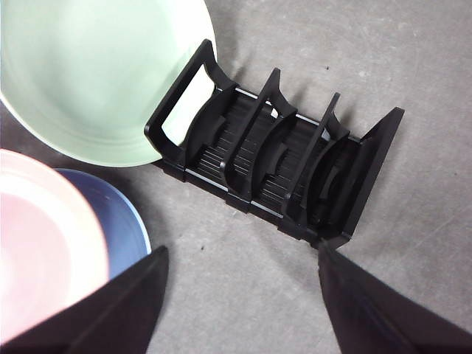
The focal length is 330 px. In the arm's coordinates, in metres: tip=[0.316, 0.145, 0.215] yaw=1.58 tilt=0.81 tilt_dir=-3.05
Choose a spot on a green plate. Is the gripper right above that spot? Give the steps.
Green plate: pixel (91, 66)
Spot straight below the gripper: (256, 298)
Gap right in the picture ≈ -0.134 m
Gap up in the picture ≈ 0.173 m
Picture right, in the arm's axes = (cos(yaw), sin(yaw)) = (cos(1.58), sin(1.58)) = (-0.009, 1.000)
Picture up, in the arm's axes = (-sin(yaw), cos(yaw)) = (-1.000, -0.009)
Move = gap right · picture right + gap up · picture up = -0.134 · (-0.009, 1.000) + 0.173 · (-1.000, -0.009) = (-0.172, -0.136) m
Goal = tip + move = (0.316, 0.145) + (-0.172, -0.136) = (0.144, 0.009) m
Distance to move = √((-0.172)² + (-0.136)²) = 0.219 m
Lined up (within 0.02 m)? 0.219 ≥ 0.02, so no
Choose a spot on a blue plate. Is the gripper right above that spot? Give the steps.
Blue plate: pixel (122, 223)
Spot straight below the gripper: (256, 298)
Gap right in the picture ≈ -0.123 m
Gap up in the picture ≈ 0.063 m
Picture right, in the arm's axes = (cos(yaw), sin(yaw)) = (cos(1.58), sin(1.58)) = (-0.009, 1.000)
Picture up, in the arm's axes = (-sin(yaw), cos(yaw)) = (-1.000, -0.009)
Move = gap right · picture right + gap up · picture up = -0.123 · (-0.009, 1.000) + 0.063 · (-1.000, -0.009) = (-0.062, -0.124) m
Goal = tip + move = (0.316, 0.145) + (-0.062, -0.124) = (0.254, 0.021) m
Distance to move = √((-0.062)² + (-0.124)²) = 0.139 m
Lined up (within 0.02 m)? 0.139 ≥ 0.02, so no
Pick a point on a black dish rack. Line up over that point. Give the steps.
Black dish rack: pixel (323, 164)
Spot straight below the gripper: (256, 298)
Gap right in the picture ≈ 0.063 m
Gap up in the picture ≈ 0.116 m
Picture right, in the arm's axes = (cos(yaw), sin(yaw)) = (cos(1.58), sin(1.58)) = (-0.009, 1.000)
Picture up, in the arm's axes = (-sin(yaw), cos(yaw)) = (-1.000, -0.009)
Move = gap right · picture right + gap up · picture up = 0.063 · (-0.009, 1.000) + 0.116 · (-1.000, -0.009) = (-0.117, 0.062) m
Goal = tip + move = (0.316, 0.145) + (-0.117, 0.062) = (0.199, 0.207) m
Distance to move = √((-0.117)² + 0.062²) = 0.132 m
Lined up before moving (within 0.02 m)? 0.132 ≥ 0.02, so no
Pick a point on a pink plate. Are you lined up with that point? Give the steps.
Pink plate: pixel (53, 261)
Spot straight below the gripper: (256, 298)
Gap right in the picture ≈ -0.175 m
Gap up in the picture ≈ 0.027 m
Picture right, in the arm's axes = (cos(yaw), sin(yaw)) = (cos(1.58), sin(1.58)) = (-0.009, 1.000)
Picture up, in the arm's axes = (-sin(yaw), cos(yaw)) = (-1.000, -0.009)
Move = gap right · picture right + gap up · picture up = -0.175 · (-0.009, 1.000) + 0.027 · (-1.000, -0.009) = (-0.025, -0.175) m
Goal = tip + move = (0.316, 0.145) + (-0.025, -0.175) = (0.291, -0.030) m
Distance to move = √((-0.025)² + (-0.175)²) = 0.177 m
Lined up (within 0.02 m)? 0.177 ≥ 0.02, so no
